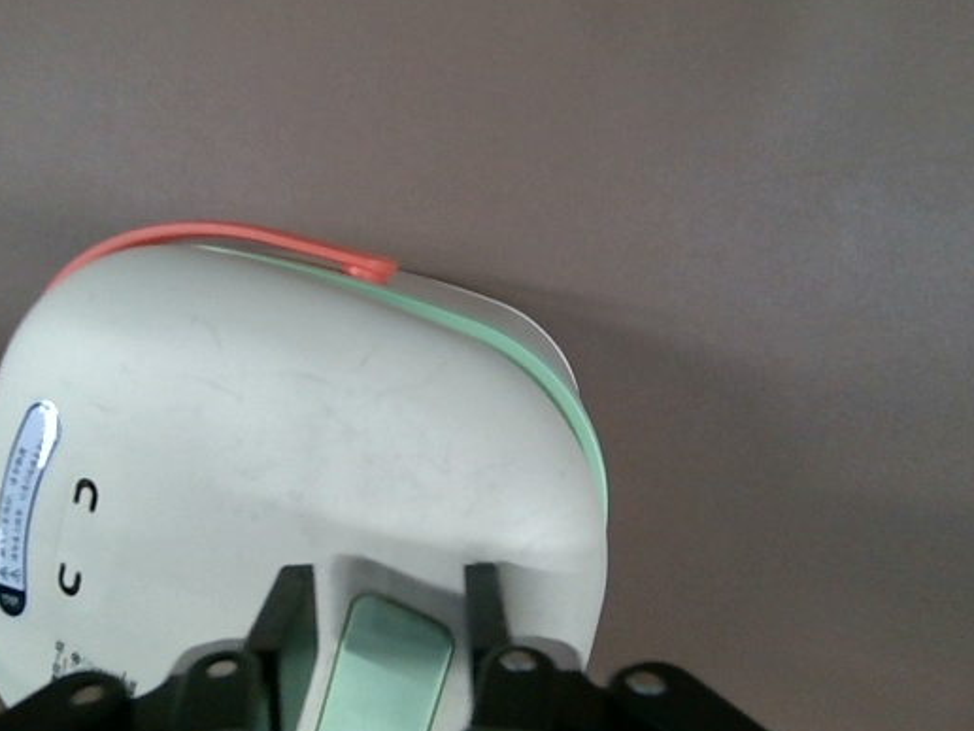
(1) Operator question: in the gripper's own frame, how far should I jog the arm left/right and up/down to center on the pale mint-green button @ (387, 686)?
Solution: Go 0.4 centimeters to the left and 4.2 centimeters down.
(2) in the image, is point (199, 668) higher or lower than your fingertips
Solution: In the image, point (199, 668) appears lower than the fingertips.
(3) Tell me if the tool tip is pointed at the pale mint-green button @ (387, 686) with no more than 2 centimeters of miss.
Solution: No.
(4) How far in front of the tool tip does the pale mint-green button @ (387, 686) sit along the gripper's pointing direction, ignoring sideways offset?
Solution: About 2.8 centimeters, forward only.
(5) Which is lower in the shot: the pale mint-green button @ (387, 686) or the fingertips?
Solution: The pale mint-green button @ (387, 686) is lower in the shot.
